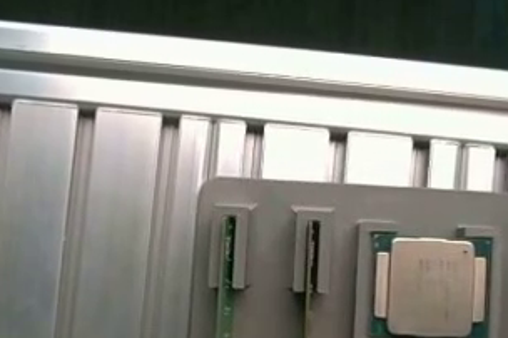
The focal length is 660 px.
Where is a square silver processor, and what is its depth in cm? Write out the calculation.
Pixel: (433, 271)
Edges: (427, 337), (434, 240)
Size in pixels = √((434 - 427)² + (337 - 240)²) = 97 px
Physical size ≈ 4.2 cm
Distance from the camera = focal length · physical size / size in pixels = 660 · 4.2 / 97 = 28.6 cm
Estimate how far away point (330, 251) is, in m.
0.285
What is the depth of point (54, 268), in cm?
30.4
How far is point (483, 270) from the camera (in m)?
0.292
